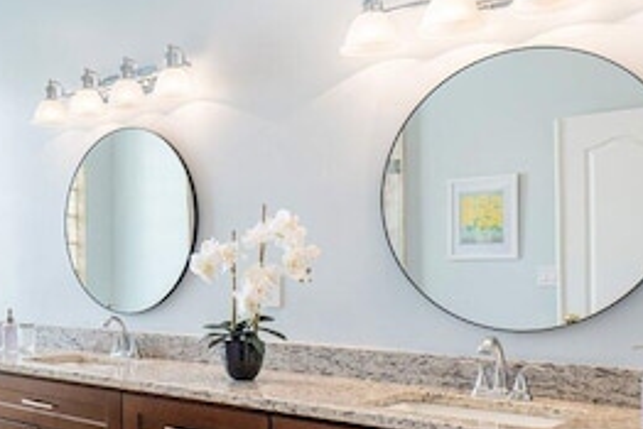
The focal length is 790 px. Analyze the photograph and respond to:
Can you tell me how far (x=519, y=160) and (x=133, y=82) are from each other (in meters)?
1.58

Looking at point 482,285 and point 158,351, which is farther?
point 158,351

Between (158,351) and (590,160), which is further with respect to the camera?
(158,351)

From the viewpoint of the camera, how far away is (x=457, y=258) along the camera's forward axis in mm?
2562

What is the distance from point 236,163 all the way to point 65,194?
1.04 m

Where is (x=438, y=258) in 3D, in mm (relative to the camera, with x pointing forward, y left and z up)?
(2589, -341, -144)

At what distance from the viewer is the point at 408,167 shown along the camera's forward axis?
8.76 feet

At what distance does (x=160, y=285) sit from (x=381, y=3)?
4.49ft

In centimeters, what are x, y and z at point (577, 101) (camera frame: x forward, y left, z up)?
(244, -68, 30)

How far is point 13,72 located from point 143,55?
3.05 ft

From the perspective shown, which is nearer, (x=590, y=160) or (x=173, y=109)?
(x=590, y=160)

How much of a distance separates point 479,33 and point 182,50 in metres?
1.19

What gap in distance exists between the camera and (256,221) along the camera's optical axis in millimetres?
2993

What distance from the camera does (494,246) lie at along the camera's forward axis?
8.24 feet

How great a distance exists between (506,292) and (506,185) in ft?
1.04

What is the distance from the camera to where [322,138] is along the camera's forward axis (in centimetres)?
284

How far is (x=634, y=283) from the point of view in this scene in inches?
91.0

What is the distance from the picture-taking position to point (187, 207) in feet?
10.4

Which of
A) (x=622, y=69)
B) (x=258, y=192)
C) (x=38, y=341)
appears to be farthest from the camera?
(x=38, y=341)

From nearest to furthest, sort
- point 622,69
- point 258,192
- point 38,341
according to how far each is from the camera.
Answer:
point 622,69, point 258,192, point 38,341

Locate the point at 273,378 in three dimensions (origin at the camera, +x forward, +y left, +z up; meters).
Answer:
(2.67, 0.17, -0.56)

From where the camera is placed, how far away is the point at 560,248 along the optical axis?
242 cm

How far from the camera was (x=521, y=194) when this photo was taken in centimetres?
249
